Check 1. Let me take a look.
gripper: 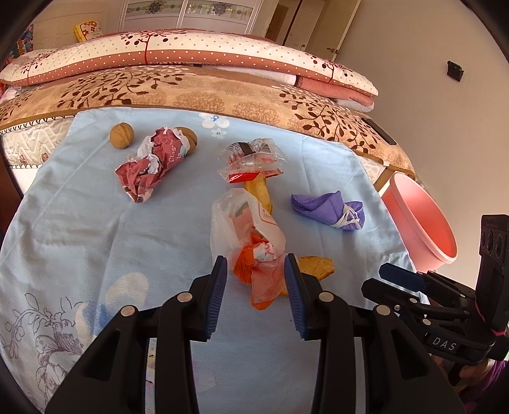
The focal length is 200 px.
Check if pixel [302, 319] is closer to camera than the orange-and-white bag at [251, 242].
yep

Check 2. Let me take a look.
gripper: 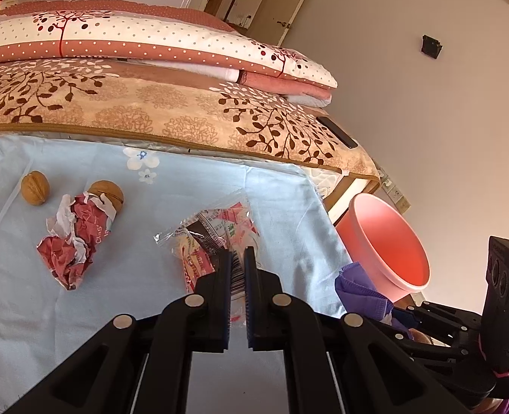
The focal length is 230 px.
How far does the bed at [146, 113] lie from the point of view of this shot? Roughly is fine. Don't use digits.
fourteen inches

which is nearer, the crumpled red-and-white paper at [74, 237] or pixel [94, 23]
the crumpled red-and-white paper at [74, 237]

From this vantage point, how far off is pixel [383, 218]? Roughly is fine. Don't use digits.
eighteen inches

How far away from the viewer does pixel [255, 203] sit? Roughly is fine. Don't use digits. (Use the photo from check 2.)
twelve inches

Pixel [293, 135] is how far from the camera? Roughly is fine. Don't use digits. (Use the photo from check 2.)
twenty-one inches

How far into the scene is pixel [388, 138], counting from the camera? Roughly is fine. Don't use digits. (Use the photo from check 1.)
twenty-two inches

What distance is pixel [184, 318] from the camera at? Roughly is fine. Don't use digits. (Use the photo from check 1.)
three inches

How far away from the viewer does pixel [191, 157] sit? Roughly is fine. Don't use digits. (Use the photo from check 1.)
nine inches

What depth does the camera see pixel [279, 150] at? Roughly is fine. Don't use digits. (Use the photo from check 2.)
nineteen inches

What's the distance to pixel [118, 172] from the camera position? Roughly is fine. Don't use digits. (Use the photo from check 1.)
six inches

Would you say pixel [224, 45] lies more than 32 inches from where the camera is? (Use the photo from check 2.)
nope

